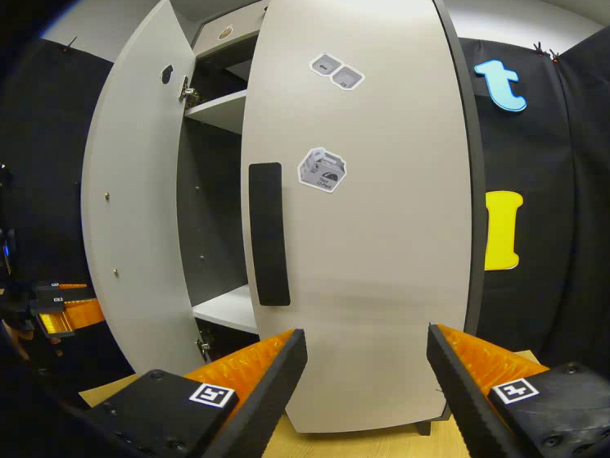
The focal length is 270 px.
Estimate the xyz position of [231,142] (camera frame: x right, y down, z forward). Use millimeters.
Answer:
(-198, -244, 618)

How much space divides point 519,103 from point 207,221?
111.5 cm

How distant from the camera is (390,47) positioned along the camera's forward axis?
0.763 feet

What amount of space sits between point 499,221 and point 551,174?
1.027ft

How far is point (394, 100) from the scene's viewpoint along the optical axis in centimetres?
24.3

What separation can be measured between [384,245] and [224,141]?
1.676ft

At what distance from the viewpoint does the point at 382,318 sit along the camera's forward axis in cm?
27.8

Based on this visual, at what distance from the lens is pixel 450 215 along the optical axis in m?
0.246

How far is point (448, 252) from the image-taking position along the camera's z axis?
0.252 m

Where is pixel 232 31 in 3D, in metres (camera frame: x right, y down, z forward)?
(-0.187, -0.457, 0.387)

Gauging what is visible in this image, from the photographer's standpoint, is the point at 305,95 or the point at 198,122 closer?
the point at 305,95

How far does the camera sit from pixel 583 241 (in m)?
0.543

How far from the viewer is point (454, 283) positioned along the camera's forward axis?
25.4 centimetres

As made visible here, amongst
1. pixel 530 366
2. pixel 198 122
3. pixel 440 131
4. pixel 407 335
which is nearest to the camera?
pixel 530 366

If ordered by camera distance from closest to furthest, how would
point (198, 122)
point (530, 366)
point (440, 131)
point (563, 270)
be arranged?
point (530, 366), point (440, 131), point (198, 122), point (563, 270)

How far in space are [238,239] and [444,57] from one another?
0.611 metres

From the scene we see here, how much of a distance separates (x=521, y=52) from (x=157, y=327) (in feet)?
5.242

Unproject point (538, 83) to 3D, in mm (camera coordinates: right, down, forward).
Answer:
(900, -672, 568)

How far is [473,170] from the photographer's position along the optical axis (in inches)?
9.24

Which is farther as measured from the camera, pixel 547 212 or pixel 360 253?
pixel 547 212

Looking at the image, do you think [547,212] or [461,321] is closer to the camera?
[461,321]

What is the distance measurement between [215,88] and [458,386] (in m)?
0.700

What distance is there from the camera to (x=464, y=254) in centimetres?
24.7
